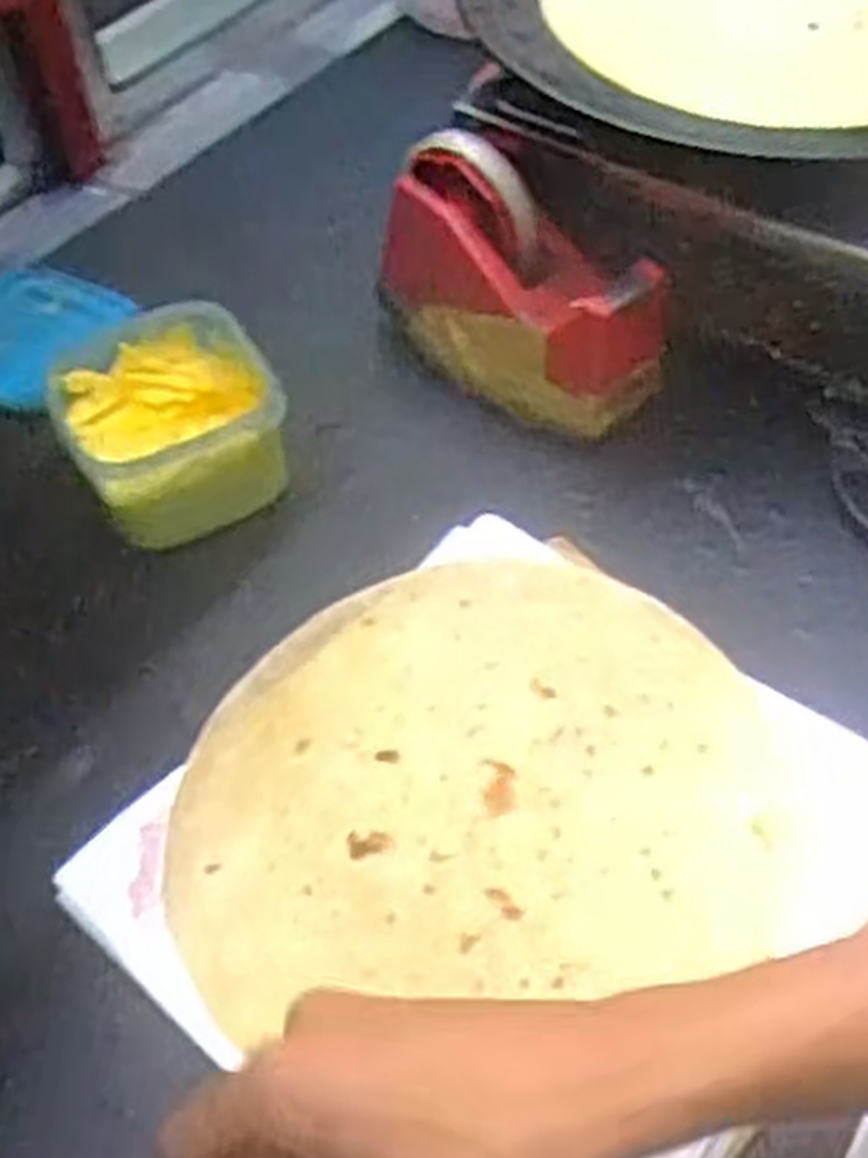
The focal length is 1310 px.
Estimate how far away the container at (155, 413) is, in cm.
65.1
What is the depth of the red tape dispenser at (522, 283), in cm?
67.6
